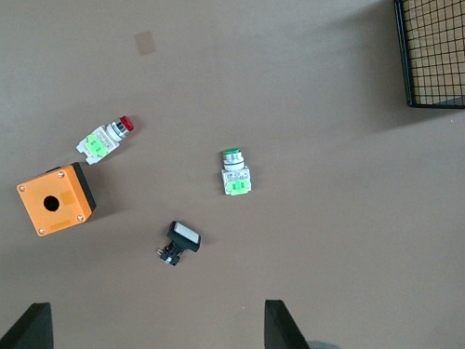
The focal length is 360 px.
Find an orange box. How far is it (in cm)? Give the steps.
Position in the image: (59, 202)
Endpoints: (27, 212), (89, 187)
Size in the image = sqrt((89 - 27)**2 + (212 - 187)**2) = 67 px
True size ~ 8.8 cm
Distance = focal length * true size / size in the image = 360 * 8.8 / 67 = 47.3 cm
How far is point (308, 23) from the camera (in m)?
0.491
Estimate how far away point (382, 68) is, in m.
0.503
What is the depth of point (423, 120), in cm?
51.7
